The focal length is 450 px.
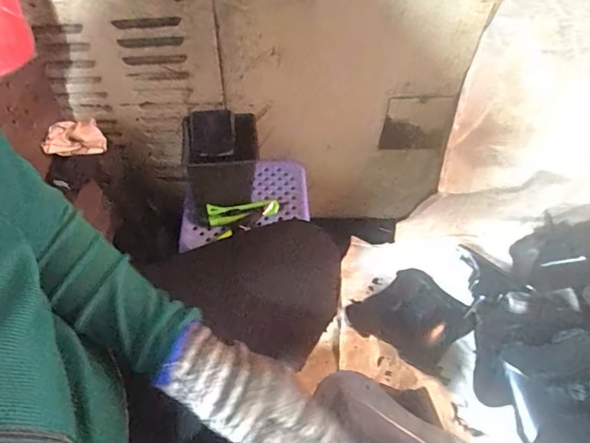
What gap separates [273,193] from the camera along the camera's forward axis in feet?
2.851

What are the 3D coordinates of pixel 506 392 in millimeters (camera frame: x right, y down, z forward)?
(375, 313, 855)

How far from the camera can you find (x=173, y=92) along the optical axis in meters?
0.812

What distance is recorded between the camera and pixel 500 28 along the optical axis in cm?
93.5

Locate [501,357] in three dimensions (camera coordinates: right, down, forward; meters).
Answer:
(0.370, 0.252, 0.868)

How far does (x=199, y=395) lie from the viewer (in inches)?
13.74

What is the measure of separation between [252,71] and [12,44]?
379 millimetres

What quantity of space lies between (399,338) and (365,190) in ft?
1.066

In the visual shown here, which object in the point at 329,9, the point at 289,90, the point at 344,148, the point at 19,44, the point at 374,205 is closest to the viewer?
the point at 19,44

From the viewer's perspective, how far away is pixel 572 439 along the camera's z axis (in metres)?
0.801

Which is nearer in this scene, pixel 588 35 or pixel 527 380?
pixel 527 380

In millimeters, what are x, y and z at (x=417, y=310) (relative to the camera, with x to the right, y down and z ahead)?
(246, 187, 962)

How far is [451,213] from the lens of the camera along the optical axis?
105.1 centimetres

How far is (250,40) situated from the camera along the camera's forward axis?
759 millimetres

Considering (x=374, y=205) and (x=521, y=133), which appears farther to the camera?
(x=374, y=205)

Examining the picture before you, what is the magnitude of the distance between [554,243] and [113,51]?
3.102ft

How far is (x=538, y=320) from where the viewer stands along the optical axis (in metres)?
0.895

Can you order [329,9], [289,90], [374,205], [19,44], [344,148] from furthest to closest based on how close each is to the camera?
[374,205], [344,148], [289,90], [329,9], [19,44]

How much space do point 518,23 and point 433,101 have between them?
0.252 m

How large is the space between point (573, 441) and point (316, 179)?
655mm

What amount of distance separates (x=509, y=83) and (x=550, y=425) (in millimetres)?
636

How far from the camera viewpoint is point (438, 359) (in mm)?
906

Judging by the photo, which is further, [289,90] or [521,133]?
[521,133]
